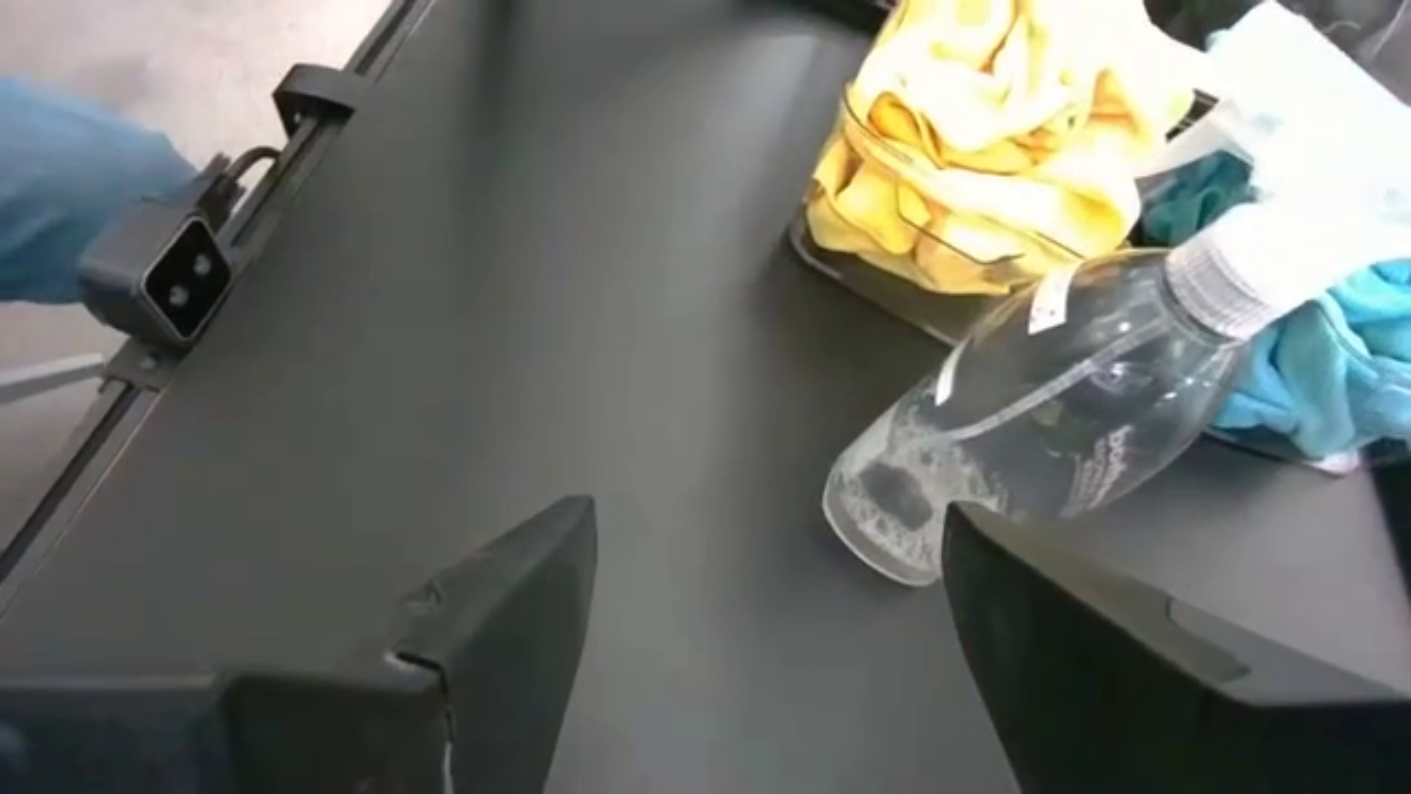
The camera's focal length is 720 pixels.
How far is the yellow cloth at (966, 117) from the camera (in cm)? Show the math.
Real size ≈ 14.8 cm
Edges: (858, 75), (1134, 184)
Apparent size = sqrt((1134 - 858)^2 + (184 - 75)^2) = 297 px
Distance = focal length * real size / apparent size = 720 * 14.8 / 297 = 35.9 cm
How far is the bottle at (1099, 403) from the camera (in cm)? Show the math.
Real size ≈ 7.7 cm
Edges: (1001, 303), (1162, 467)
Apparent size = sqrt((1162 - 1001)^2 + (467 - 303)^2) = 230 px
Distance = focal length * real size / apparent size = 720 * 7.7 / 230 = 24.1 cm
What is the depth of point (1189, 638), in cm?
6.6
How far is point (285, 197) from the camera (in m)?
0.36
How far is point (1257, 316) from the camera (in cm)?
19.7
